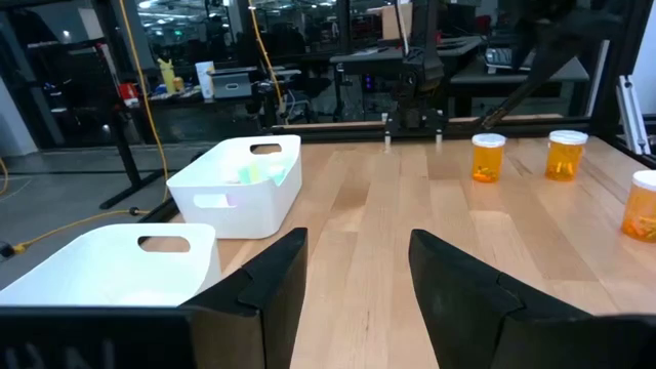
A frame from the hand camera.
Q1. Let me know the depth of pixel (185, 35).
A1. The estimated depth of pixel (185, 35) from the camera is 2.90 metres.

Q2. Let me know the depth of pixel (311, 43).
A2. The estimated depth of pixel (311, 43) from the camera is 2.93 metres.

Q3. Let me know the depth of pixel (414, 31).
A3. The estimated depth of pixel (414, 31) from the camera is 0.63 metres.

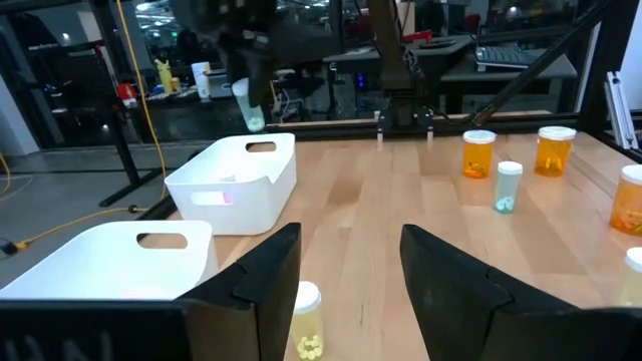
Q4. Let me know the depth of pixel (108, 207).
A4. The estimated depth of pixel (108, 207) from the camera is 2.45 metres.

Q5. Let me know the depth of pixel (572, 200).
A5. The estimated depth of pixel (572, 200) from the camera is 0.43 metres.

Q6. Let me know the depth of pixel (416, 109).
A6. The estimated depth of pixel (416, 109) from the camera is 0.71 metres.

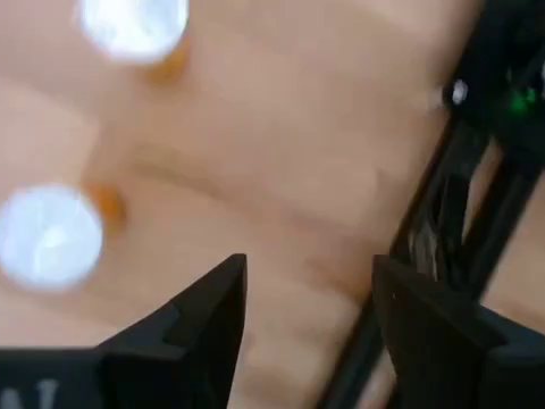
Q7. Let me know the depth of pixel (493, 175).
A7. The estimated depth of pixel (493, 175) from the camera is 0.25 metres.

Q8. Let me know the depth of pixel (2, 228).
A8. The estimated depth of pixel (2, 228) from the camera is 0.16 metres.

Q9. Let me know the depth of pixel (358, 315).
A9. The estimated depth of pixel (358, 315) from the camera is 0.26 metres.

